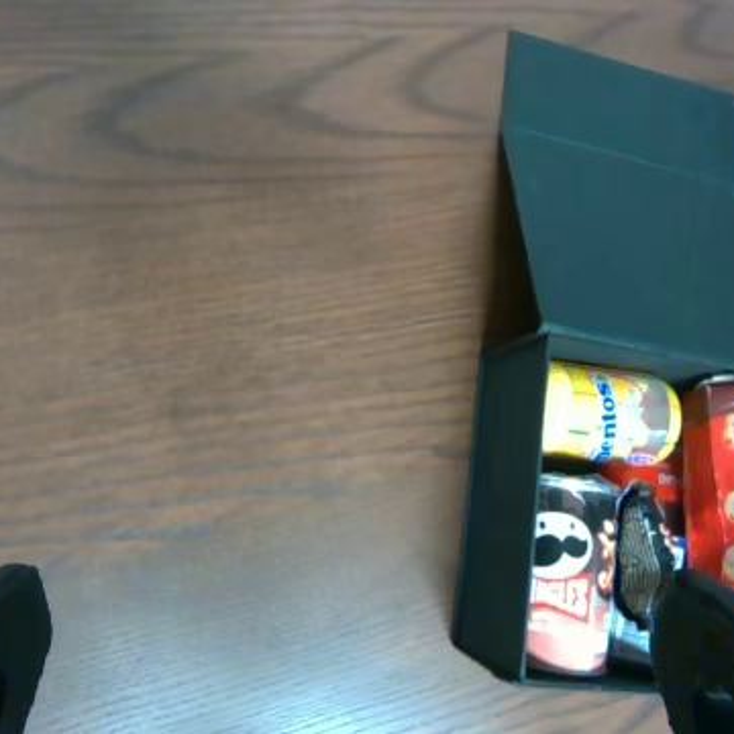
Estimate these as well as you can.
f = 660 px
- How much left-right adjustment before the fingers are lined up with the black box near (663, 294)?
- Right by 18.9 cm.
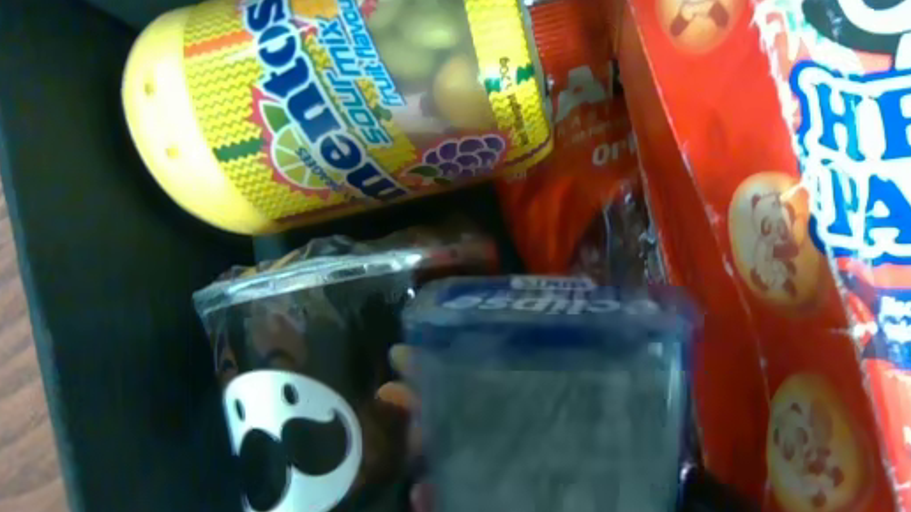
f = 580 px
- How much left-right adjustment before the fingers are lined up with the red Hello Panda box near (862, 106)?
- Right by 4.3 cm.
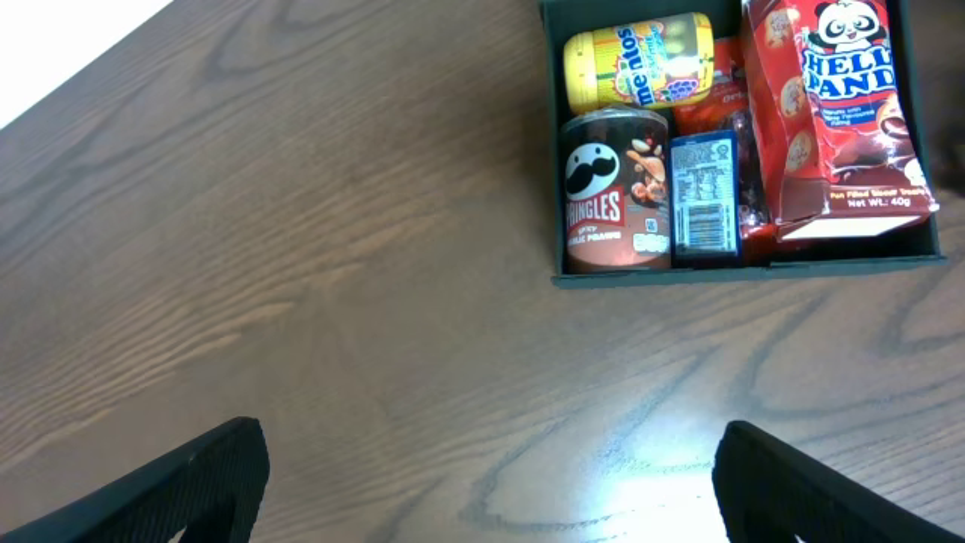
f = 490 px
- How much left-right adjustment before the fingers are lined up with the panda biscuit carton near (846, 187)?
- Right by 17.6 cm.
